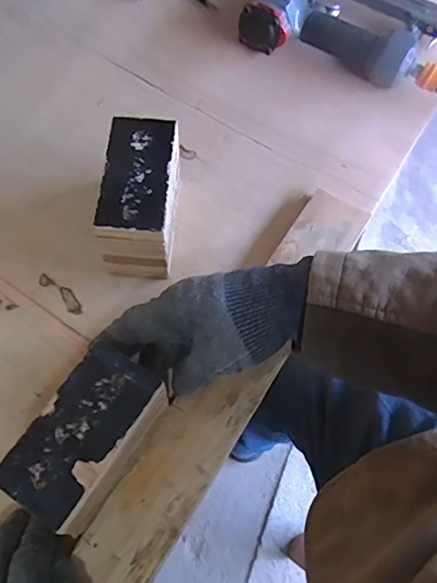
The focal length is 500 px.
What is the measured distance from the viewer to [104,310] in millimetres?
468

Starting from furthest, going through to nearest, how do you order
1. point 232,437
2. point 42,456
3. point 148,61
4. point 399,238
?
point 399,238 → point 148,61 → point 232,437 → point 42,456

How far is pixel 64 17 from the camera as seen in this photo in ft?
2.042

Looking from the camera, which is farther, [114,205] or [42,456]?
[114,205]

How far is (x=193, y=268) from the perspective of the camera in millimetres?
499

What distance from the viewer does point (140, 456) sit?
1.296 feet

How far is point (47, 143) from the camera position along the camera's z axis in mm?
544

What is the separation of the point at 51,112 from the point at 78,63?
0.081m

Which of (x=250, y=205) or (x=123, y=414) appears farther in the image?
(x=250, y=205)

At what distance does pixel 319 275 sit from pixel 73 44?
18.26 inches

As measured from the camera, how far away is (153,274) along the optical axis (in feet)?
1.551

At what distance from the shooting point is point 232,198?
530mm

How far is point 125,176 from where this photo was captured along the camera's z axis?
1.400 feet

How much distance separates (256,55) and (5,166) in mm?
318

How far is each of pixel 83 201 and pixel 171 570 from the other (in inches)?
28.46

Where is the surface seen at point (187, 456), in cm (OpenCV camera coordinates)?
(-2.5, 13.3, 39.8)

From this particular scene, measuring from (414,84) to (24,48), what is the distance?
462 mm

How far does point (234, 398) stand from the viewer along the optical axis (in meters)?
0.423

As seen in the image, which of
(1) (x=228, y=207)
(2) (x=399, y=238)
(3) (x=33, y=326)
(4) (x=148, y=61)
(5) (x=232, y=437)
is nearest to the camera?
(5) (x=232, y=437)

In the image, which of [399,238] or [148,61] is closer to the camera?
[148,61]

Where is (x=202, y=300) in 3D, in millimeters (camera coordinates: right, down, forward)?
(-12, 7, 354)

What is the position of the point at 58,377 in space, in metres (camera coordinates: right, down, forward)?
(-0.144, 0.077, 0.438)

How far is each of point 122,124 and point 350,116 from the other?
27.3cm
